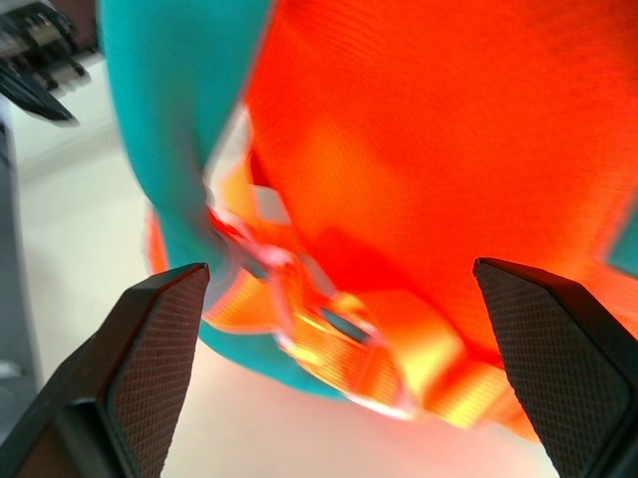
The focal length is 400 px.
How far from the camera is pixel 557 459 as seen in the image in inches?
2.78

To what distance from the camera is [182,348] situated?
0.084 m

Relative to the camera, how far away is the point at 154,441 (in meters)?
0.070

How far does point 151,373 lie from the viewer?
0.068m

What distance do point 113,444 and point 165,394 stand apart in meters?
0.015

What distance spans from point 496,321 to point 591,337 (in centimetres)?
3.2

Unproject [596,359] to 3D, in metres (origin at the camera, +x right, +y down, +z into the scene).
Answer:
(0.045, 0.019, 0.062)

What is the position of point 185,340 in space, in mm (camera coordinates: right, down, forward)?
(-28, 23, 87)

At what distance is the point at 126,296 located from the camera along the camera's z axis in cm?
7.9

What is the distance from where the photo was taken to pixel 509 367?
0.088 metres

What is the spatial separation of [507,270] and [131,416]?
8.2 cm

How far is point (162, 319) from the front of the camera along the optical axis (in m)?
0.074

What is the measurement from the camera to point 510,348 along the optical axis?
0.289ft

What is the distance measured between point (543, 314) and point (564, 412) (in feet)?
0.058

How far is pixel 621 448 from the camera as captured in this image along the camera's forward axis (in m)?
0.061

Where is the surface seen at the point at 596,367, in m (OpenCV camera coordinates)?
(0.045, 0.020, 0.062)
